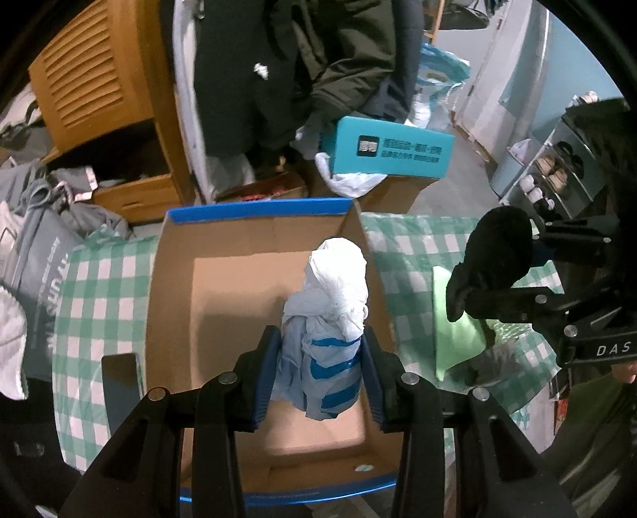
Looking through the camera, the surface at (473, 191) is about 113 cm away.
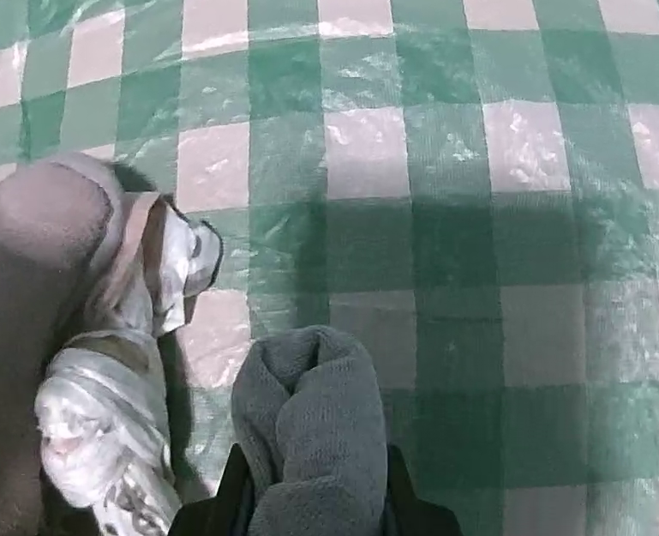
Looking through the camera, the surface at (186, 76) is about 21 cm away.
